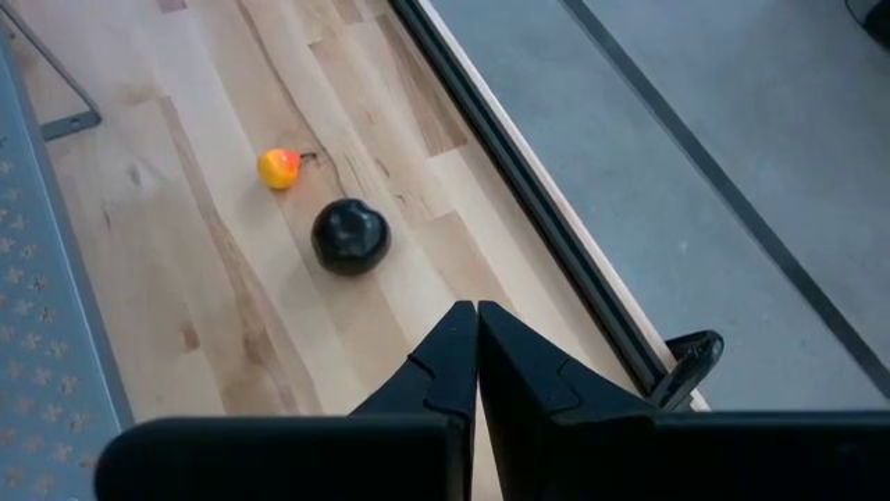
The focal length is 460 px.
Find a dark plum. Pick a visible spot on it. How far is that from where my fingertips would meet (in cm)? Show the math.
Where the fingertips would meet: pixel (486, 324), depth ≈ 10.9 cm
Dark plum: pixel (349, 235), depth ≈ 32.2 cm
Ahead = object depth - fingertip depth = 32.2 - 10.9 = 21.3 cm
Right of the fingertips ≈ -7.6 cm
Down from the fingertips ≈ -2.7 cm
Straight-line distance = √(ahead² + right² + down²) = √(21.3² + (-7.6)² + (-2.7)²) = 22.8 cm
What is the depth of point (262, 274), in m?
0.345
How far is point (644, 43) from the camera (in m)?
1.741
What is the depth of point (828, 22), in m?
1.914
